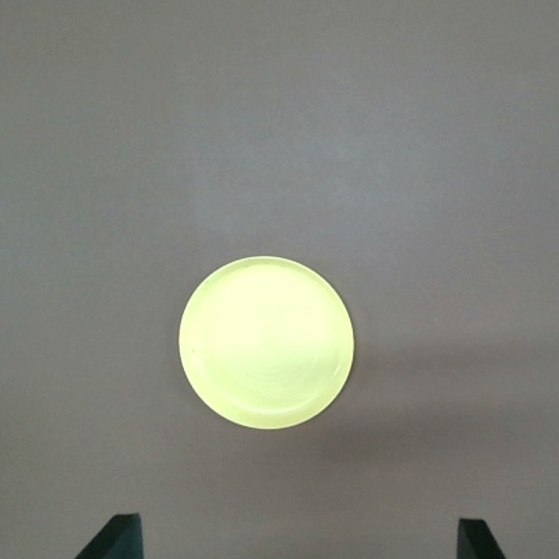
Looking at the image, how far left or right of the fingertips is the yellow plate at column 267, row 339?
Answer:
Should be 0.063m to the left.
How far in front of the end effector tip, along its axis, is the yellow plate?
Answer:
Something like 0.418m.
